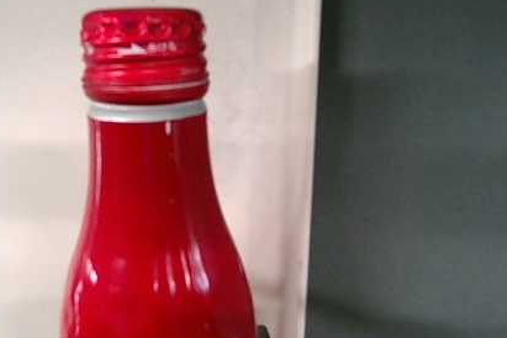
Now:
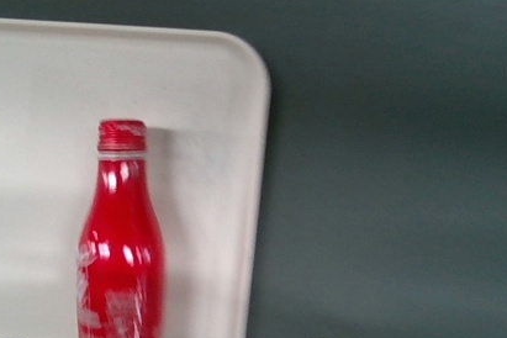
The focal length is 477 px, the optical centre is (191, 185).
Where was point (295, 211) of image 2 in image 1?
[382, 186]
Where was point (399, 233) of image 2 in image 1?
out of view
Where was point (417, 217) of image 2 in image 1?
out of view
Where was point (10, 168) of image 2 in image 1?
out of view
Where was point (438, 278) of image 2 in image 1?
out of view
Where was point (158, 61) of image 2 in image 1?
out of view
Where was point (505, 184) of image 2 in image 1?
out of view
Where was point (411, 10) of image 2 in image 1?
out of view
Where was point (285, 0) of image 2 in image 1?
out of view
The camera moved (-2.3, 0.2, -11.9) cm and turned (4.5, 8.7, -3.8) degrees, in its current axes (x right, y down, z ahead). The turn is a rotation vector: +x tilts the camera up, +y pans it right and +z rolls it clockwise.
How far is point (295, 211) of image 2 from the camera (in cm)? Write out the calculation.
Match in image 1: (382, 186)
Lens distortion: small
With the camera's turn undone = (382, 186) rotated by (-4.5, -8.7, 3.8) degrees = (301, 232)
Parallax in y = 232 - 211 = 21 px
Pixels from centre = 232 - 185 = 47 px
Depth = (focal length × move down - pixels from centre × move ahead) / parallax = (477 × 0.2 - 47 × (-11.9)) / 21 = (95.4 - (-559.3)) / 21 = 654.7 / 21 = 31.2 cm
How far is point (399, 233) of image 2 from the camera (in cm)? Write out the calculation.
Match in image 1: out of view, so can't triangulate
Depth by eye ≈ 30.0 cm
